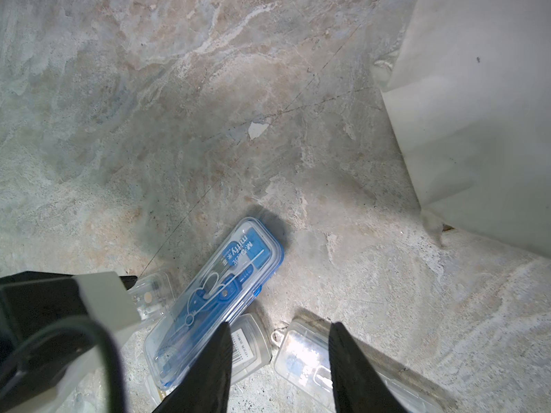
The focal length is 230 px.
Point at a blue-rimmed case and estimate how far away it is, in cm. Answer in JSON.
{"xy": [223, 288], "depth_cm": 20.4}
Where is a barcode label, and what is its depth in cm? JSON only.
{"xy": [241, 353], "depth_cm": 21.3}
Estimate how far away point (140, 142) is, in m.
0.26
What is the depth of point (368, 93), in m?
0.19
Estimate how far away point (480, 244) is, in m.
0.17
